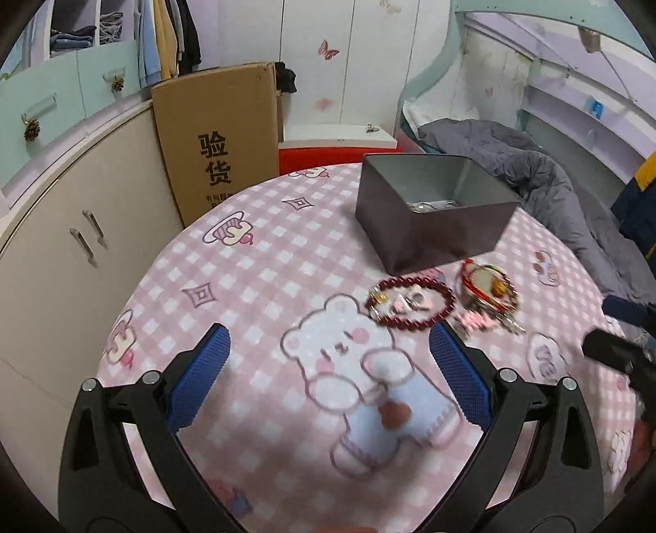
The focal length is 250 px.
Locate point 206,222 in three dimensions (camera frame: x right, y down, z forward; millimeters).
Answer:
(-129, -32, 242)

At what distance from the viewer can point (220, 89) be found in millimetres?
627

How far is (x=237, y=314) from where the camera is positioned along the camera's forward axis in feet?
0.57

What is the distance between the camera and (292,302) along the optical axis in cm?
18.4

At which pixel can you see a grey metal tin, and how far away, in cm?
[431, 213], 16.3 cm

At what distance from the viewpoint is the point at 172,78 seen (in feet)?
2.29

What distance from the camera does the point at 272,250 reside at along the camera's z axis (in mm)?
219

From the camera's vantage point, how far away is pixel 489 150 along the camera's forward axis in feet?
3.33

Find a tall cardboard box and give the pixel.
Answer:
(217, 140)

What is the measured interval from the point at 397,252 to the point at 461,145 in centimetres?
121.9

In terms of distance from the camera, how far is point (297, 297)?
0.19 metres

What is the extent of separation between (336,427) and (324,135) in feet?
4.50

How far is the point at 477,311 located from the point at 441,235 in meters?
0.07

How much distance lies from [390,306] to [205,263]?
0.16m

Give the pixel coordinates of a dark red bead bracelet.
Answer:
(412, 301)

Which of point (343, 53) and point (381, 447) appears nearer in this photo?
point (381, 447)

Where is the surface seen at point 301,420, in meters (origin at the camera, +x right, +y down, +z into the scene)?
(-0.016, 0.098, 0.124)

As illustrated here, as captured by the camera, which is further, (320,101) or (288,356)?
(320,101)

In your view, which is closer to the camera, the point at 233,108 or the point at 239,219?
the point at 239,219

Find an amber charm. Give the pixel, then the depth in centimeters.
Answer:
(501,288), 19.2 centimeters

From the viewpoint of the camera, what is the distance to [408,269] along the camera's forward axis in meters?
0.21
